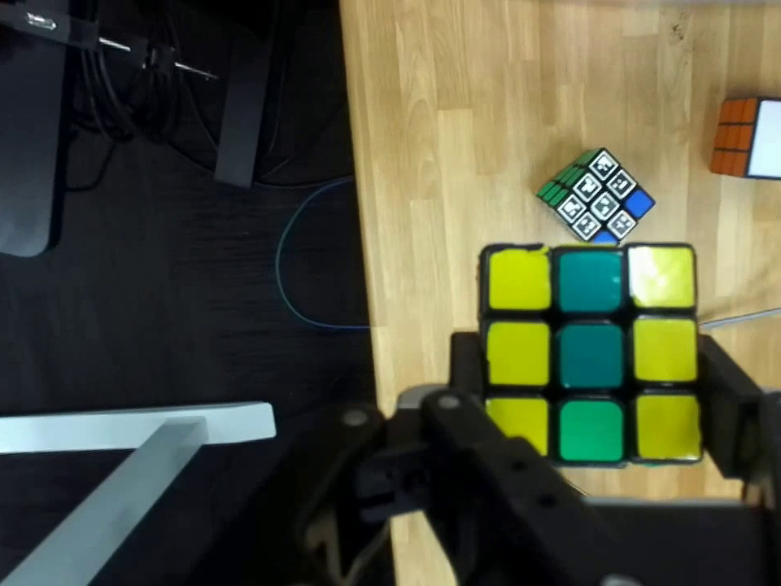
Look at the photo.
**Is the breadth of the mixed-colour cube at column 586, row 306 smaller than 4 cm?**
No.

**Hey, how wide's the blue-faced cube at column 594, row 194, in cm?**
Around 6.6 cm.

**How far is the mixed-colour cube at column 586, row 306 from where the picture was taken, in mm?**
Around 151 mm.

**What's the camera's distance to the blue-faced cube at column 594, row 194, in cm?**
Around 41.7 cm.

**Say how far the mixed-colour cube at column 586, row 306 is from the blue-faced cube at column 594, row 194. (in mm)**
Around 281 mm.

